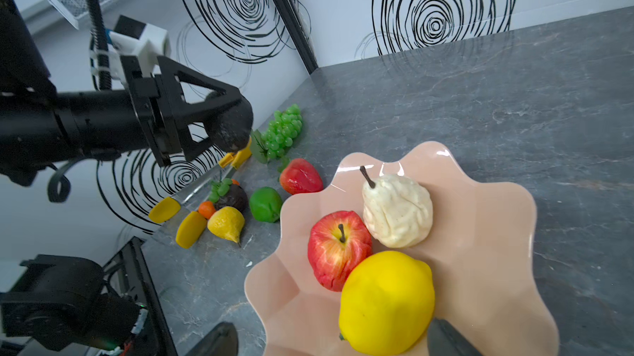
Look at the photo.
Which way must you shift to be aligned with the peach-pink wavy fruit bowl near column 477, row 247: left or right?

Right, I think.

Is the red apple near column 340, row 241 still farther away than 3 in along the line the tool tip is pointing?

yep

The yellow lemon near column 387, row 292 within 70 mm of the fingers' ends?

nope

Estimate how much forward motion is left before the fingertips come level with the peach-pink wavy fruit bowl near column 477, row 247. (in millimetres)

About 101 mm, forward only.

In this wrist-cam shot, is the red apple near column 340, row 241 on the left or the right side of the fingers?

Right.

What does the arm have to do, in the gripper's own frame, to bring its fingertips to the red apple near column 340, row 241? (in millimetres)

Measured from the fingertips in gripper coordinates, the red apple near column 340, row 241 lies 11 mm right, 47 mm down and 118 mm forward.

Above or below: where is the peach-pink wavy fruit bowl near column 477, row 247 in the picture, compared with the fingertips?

In the picture, the peach-pink wavy fruit bowl near column 477, row 247 is above the fingertips.

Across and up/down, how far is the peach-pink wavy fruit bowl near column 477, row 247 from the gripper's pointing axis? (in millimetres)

Go 127 mm right and 41 mm down.

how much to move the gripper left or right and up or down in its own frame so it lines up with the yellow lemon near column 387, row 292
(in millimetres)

Move the gripper 44 mm right and 53 mm down.

